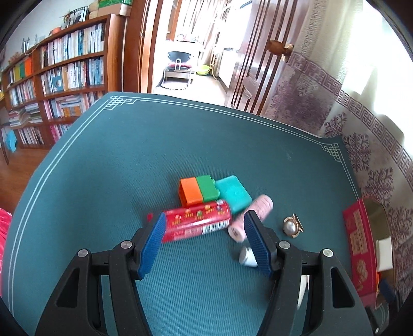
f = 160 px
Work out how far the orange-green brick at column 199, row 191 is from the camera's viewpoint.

180 millimetres.

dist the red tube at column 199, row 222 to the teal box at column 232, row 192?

68 millimetres.

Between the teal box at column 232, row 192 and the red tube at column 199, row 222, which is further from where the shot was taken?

The teal box.

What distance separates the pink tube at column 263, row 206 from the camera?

190 millimetres.

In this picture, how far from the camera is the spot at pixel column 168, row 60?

2292 millimetres.

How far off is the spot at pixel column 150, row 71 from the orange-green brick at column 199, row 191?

2277 millimetres.

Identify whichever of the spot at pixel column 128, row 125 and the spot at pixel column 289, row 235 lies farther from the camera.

The spot at pixel column 128, row 125.

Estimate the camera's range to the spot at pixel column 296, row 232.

183 millimetres.

